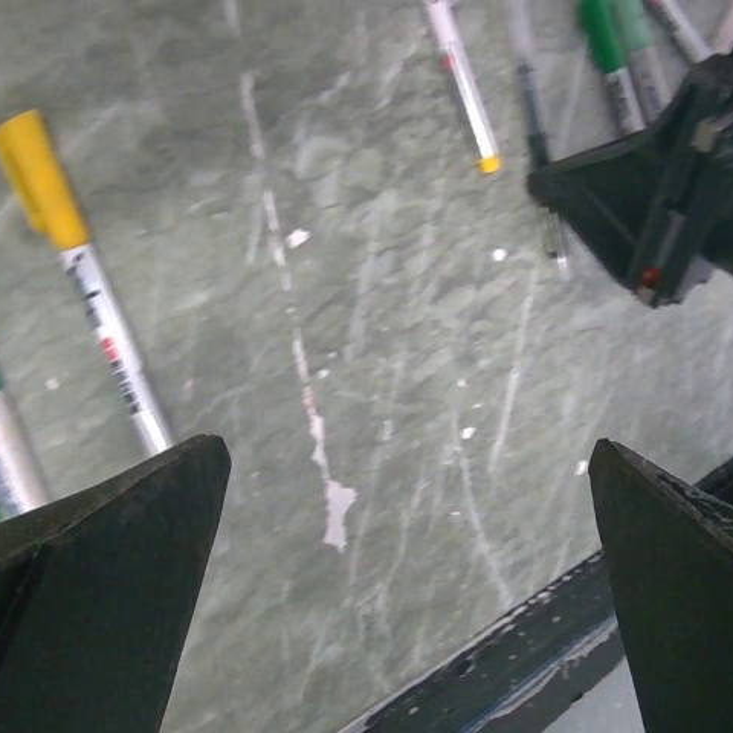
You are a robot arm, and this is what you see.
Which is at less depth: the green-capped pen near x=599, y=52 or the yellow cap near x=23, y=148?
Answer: The yellow cap
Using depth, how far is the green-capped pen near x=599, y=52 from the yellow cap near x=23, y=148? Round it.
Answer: Approximately 27 centimetres
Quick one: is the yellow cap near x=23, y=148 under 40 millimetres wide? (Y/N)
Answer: Y
